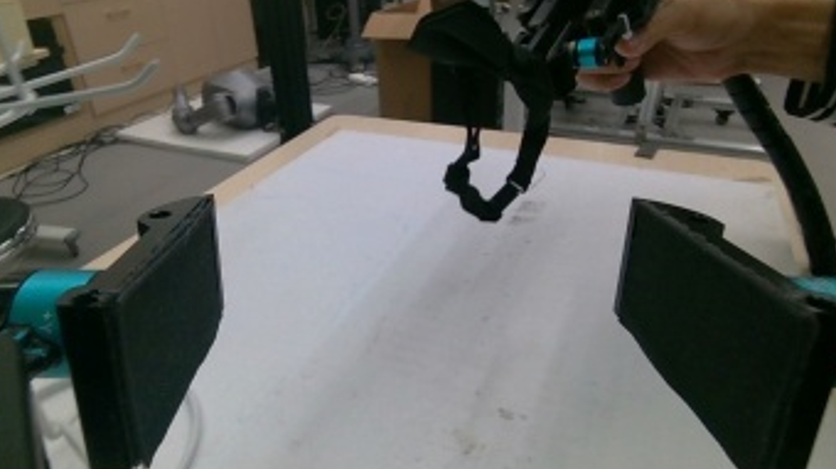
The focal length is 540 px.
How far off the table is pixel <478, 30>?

It's 21.0 cm up.

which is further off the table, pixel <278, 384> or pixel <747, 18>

It's pixel <747, 18>.

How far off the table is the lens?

The camera is at 25.6 cm.

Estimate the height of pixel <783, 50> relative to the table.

It's 17.1 cm up.

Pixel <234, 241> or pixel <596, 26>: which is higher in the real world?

Pixel <596, 26> is higher.

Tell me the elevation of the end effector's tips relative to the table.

I'd estimate 19.7 cm.

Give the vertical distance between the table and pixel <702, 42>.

Its height is 17.9 cm.

